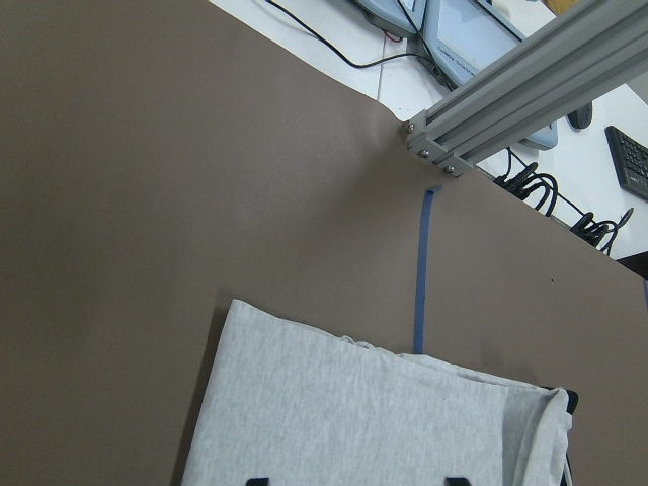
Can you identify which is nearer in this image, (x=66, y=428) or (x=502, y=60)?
(x=66, y=428)

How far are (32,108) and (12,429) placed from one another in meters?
0.164

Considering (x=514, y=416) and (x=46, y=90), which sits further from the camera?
(x=514, y=416)

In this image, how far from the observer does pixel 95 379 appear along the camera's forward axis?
0.762 feet

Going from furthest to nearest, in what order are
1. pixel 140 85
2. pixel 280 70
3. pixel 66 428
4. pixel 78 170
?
pixel 280 70 > pixel 140 85 > pixel 78 170 > pixel 66 428

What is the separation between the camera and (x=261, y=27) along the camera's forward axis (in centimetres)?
51.8

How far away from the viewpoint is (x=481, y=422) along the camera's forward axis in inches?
14.66

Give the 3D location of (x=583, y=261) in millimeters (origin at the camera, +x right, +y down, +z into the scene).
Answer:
(304, 19, 552)

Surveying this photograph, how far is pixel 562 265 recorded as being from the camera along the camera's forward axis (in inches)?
20.48

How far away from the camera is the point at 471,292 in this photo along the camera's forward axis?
1.370 ft

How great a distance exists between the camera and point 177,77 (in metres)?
0.313

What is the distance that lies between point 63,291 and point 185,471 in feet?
0.363

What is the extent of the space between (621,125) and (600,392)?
2.608 feet

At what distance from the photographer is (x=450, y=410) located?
14.08 inches

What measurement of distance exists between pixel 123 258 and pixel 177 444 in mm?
103

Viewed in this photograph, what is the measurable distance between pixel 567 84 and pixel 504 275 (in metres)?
0.189

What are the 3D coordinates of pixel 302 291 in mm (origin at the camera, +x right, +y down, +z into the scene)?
(-15, 31, 318)

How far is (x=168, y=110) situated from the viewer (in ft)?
0.990

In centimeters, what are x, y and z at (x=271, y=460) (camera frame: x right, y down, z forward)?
(-3.0, 12.2, 26.8)

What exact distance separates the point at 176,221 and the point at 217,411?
11.2 centimetres

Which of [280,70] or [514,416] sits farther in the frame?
[514,416]

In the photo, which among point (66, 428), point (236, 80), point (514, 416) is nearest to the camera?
point (66, 428)

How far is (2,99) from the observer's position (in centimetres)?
24.8
